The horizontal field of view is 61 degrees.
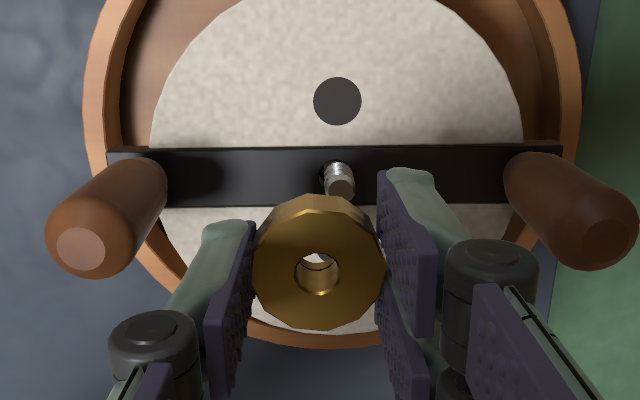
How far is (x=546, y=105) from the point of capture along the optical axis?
24.3 cm

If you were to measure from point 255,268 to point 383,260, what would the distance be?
0.031m

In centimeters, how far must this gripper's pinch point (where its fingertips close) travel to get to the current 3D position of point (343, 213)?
1.7

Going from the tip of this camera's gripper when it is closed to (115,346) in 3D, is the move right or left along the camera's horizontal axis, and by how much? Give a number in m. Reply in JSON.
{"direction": "left", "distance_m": 0.033}

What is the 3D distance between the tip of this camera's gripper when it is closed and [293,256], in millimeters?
9

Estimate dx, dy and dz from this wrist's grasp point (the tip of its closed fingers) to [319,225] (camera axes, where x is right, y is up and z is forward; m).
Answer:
(0.000, 0.013, 0.000)

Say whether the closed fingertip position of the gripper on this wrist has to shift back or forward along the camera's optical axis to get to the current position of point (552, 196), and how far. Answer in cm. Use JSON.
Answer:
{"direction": "forward", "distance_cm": 1.9}

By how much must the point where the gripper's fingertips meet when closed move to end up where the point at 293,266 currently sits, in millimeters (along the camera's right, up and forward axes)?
(-6, 3, 4)

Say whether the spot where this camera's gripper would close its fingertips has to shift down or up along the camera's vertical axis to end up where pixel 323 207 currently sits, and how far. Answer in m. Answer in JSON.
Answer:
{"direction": "up", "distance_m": 0.018}

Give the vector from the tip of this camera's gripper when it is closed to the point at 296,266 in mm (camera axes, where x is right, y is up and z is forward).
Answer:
(-5, 3, 4)

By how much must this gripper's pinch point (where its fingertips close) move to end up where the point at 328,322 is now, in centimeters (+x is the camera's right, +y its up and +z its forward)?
(0.3, -1.1, 1.0)

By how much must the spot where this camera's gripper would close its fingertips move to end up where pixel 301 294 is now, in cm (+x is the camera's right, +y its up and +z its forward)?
(-0.4, -0.4, 0.7)

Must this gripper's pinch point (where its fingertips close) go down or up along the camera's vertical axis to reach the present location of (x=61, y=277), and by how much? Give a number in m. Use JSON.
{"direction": "down", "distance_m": 0.023}

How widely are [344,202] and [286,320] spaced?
33 millimetres

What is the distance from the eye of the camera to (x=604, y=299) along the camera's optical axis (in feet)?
1.055

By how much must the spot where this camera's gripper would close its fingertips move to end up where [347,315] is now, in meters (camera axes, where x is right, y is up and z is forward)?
(0.007, -0.010, 0.009)

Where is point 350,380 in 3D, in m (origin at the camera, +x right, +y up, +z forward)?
(0.018, -0.107, 0.325)

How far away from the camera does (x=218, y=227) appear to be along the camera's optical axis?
0.444 feet

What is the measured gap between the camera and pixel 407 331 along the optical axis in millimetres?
117

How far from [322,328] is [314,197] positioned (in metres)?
0.033
